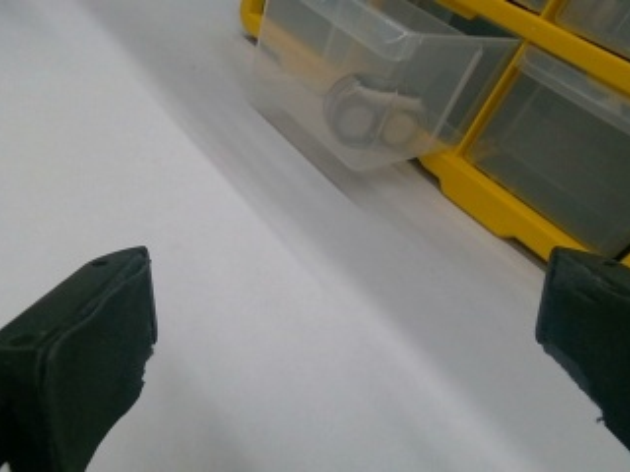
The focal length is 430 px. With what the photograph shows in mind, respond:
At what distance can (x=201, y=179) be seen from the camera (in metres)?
0.231

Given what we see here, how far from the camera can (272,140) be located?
0.942ft

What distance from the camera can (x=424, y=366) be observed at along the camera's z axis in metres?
0.186

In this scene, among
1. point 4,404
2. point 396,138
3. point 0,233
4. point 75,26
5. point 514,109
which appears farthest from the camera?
point 75,26

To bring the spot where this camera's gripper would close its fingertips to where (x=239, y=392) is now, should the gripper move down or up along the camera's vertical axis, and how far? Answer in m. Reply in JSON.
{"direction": "down", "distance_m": 0.049}

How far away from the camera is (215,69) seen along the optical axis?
342mm

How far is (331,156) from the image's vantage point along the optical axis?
0.297m

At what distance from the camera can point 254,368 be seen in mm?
159

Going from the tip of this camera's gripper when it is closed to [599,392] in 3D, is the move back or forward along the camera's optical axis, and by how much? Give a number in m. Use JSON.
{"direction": "back", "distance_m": 0.034}

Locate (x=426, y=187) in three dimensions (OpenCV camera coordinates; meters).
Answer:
(0.080, -0.035, 0.308)

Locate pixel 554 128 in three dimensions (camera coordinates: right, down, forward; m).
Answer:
(0.143, -0.064, 0.256)

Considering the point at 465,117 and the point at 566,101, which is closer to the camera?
the point at 566,101

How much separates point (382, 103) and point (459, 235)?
0.107 m

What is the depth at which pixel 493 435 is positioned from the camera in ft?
0.560

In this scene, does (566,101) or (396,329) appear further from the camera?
(566,101)

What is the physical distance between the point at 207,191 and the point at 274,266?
0.059m

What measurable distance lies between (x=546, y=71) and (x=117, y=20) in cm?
32.5

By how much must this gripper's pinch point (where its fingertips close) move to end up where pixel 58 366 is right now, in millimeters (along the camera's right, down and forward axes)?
(-44, 12, -52)

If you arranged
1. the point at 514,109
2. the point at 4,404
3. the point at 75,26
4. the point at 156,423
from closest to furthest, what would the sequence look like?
the point at 4,404, the point at 156,423, the point at 514,109, the point at 75,26

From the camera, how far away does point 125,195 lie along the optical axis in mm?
203

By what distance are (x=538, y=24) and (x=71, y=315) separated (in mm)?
280

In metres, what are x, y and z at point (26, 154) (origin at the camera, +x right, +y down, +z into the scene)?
(-0.138, -0.039, 0.202)

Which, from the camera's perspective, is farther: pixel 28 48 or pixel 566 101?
pixel 28 48

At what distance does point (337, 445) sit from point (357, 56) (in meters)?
0.179

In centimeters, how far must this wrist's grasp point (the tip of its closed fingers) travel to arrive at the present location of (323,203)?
14.2

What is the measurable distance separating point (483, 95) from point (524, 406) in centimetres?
18.1

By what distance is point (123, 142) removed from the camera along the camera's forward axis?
233mm
